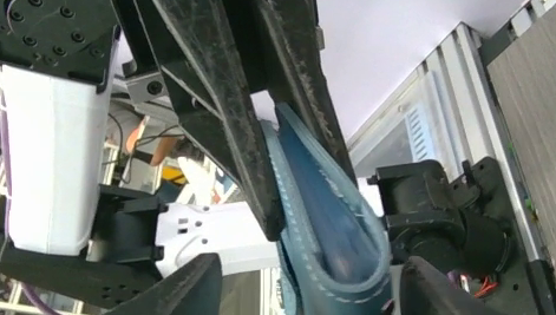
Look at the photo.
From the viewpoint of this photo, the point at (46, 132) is 32.3 centimetres away.
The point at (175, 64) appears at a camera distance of 17.6 centimetres.
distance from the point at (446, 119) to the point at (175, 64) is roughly 51.2 centimetres
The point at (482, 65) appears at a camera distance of 61.5 centimetres.
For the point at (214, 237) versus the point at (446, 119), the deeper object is the point at (446, 119).
